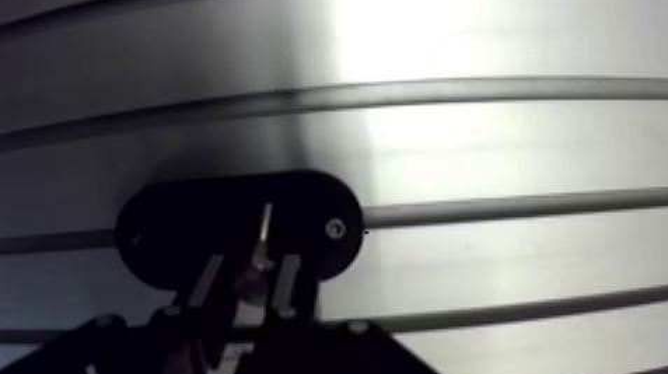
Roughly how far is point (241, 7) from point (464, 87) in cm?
9.4

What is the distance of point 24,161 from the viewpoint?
21.6 cm

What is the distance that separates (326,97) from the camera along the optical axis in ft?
0.699

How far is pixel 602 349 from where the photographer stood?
0.760 feet

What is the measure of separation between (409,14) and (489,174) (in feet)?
0.235

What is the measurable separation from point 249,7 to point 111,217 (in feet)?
0.351

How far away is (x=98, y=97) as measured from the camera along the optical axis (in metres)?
0.209

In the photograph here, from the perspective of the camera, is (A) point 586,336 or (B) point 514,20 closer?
(B) point 514,20

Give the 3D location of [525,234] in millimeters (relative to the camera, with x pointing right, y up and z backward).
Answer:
(82, -20, -219)

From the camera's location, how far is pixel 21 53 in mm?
204

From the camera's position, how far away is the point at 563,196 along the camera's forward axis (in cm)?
22.0

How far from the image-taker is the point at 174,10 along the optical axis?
20.0 cm

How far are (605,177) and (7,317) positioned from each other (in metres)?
0.297

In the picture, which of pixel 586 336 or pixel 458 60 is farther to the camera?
pixel 586 336

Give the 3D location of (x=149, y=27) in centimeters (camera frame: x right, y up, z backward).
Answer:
(-7.5, 6.5, -20.2)

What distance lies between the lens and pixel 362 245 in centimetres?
21.0

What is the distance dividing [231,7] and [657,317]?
0.800 ft

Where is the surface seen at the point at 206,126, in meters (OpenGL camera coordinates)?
(-0.051, 0.024, -0.211)

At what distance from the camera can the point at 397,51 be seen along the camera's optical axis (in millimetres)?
202

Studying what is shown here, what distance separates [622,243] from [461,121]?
0.315ft

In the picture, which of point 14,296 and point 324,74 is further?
point 14,296
